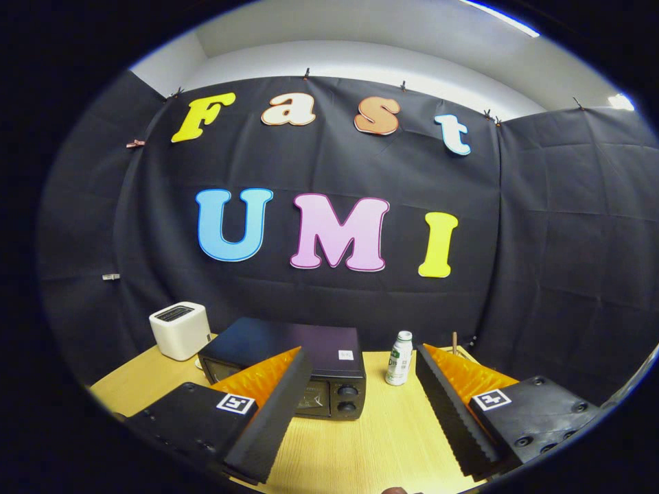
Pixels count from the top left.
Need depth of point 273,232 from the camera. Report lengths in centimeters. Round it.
Depth: 86 centimeters.
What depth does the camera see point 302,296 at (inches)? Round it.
Estimated at 34 inches.
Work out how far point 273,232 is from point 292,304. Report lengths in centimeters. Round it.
Around 33 centimeters.
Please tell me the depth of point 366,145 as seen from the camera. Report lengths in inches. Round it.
Looks like 35 inches.
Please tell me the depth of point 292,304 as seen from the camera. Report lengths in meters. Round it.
Around 0.87 meters.
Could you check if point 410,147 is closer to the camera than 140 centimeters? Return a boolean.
True
